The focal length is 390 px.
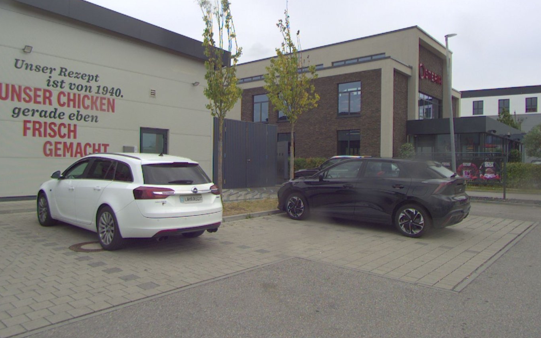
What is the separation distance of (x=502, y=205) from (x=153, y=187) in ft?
37.7

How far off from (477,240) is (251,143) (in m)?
12.5

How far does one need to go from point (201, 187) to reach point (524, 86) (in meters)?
85.5

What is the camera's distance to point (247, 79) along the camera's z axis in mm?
29876

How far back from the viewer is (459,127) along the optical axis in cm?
2412

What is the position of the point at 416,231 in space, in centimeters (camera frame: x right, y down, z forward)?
(275, 114, 778)

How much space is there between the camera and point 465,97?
8016 cm

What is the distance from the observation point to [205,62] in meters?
9.95

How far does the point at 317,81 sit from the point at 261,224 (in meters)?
19.2

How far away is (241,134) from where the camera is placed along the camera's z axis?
18273mm

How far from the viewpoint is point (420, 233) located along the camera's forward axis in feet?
25.9

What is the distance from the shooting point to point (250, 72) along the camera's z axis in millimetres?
34266

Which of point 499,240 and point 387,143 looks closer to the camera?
point 499,240

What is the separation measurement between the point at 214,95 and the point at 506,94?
81896 mm

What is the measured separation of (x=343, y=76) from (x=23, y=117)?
743 inches

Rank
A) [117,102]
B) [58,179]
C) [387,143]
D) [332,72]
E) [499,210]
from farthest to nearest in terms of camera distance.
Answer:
[332,72] > [387,143] > [117,102] > [499,210] > [58,179]

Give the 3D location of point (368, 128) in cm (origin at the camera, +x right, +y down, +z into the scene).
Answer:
(580, -236, 2402)

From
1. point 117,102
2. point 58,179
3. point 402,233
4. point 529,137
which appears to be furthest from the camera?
point 529,137

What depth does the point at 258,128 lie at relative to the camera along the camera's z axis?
762 inches

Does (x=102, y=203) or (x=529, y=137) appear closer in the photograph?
(x=102, y=203)

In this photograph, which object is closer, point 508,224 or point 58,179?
point 58,179

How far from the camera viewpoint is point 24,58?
1072 centimetres

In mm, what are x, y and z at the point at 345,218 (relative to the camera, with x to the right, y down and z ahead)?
(1763, 1117, 9559)
